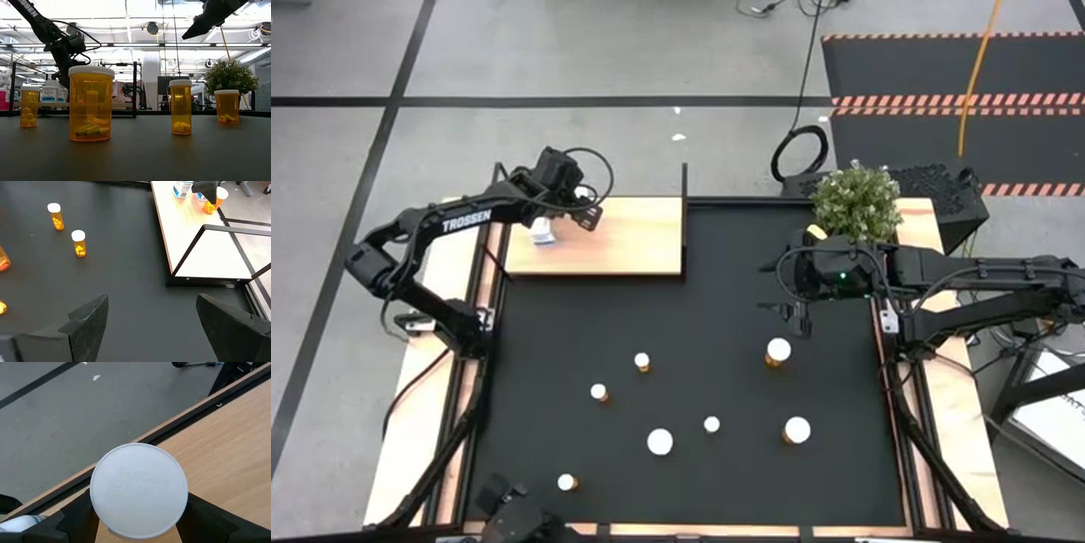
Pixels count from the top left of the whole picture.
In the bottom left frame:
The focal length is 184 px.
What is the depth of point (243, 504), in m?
0.135
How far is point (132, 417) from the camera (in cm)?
118.0
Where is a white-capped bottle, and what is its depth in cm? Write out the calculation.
Pixel: (139, 489)
Endpoints: (90, 491), (188, 491)
Span in pixels = 188 − 90 = 98 px
Real span ≈ 4.4 cm
Depth = focal length × real span / span in pixels = 184 × 4.4 / 98 = 8.3 cm
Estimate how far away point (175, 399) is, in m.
1.169
